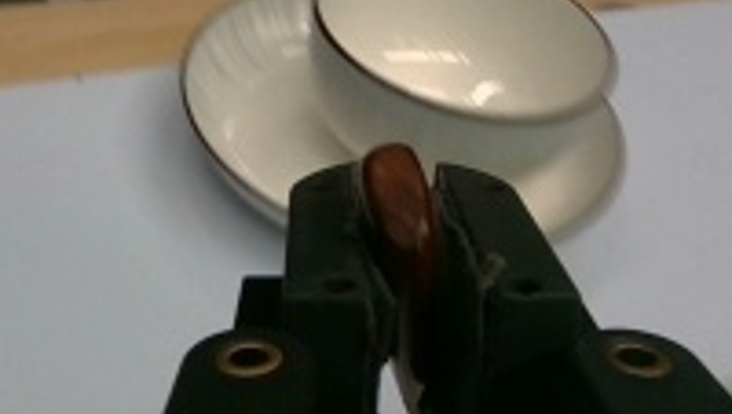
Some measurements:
Looking at this photo, what's the depth of the surface at x=700, y=228? No need to be exact. Spell it out.
=> Fourteen inches.
hey which is further back, the surface at x=660, y=126 or the surface at x=411, y=207
=> The surface at x=660, y=126.
How far is it from the surface at x=700, y=228 over to the surface at x=660, y=126? No need to be exact. Spell it out.
=> Three inches.
What distance is the surface at x=12, y=353 from the camera at? No need to be exact. Spell it out.
=> Ten inches.
The surface at x=214, y=386 is how far from the camera? No need to be exact. Spell it out.
=> Three inches.
What's the camera's distance to the surface at x=1, y=133? No need to be exact. Spell it out.
=> Twelve inches.
